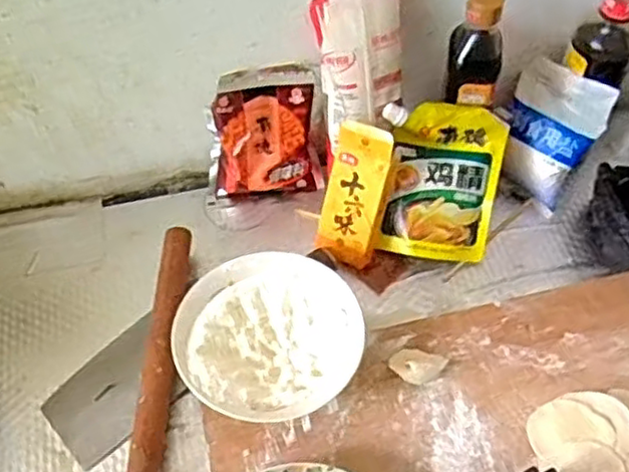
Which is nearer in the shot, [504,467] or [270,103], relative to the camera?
[504,467]

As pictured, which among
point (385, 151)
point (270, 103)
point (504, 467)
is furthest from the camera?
point (270, 103)

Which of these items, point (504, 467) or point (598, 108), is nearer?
point (504, 467)

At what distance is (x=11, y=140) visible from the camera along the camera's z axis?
2.396 feet

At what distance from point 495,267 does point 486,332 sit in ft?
0.321

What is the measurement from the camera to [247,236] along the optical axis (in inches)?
31.08

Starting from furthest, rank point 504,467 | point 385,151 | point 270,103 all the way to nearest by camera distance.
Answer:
point 270,103, point 385,151, point 504,467

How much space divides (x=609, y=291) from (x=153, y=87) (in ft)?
1.673

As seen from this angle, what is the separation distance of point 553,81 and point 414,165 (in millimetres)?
175

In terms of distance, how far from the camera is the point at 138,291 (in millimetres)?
745

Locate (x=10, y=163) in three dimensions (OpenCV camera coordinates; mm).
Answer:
(-335, -80, 758)

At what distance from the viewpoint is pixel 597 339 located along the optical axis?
68.1 cm

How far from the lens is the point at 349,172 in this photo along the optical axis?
71.3 centimetres

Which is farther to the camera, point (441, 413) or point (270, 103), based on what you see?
point (270, 103)

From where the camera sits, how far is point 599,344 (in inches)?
26.67

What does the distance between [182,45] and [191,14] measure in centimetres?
3.8

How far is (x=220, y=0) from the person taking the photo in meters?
0.647

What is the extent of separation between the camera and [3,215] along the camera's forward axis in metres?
0.818

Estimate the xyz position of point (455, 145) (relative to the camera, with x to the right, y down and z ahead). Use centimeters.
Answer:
(14.7, -9.5, 73.7)

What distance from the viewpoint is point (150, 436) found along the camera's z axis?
24.63 inches

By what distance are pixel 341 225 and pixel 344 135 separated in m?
0.097

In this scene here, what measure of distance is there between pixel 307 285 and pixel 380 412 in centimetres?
13.8

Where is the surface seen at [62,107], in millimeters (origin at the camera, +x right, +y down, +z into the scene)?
(-258, -131, 708)
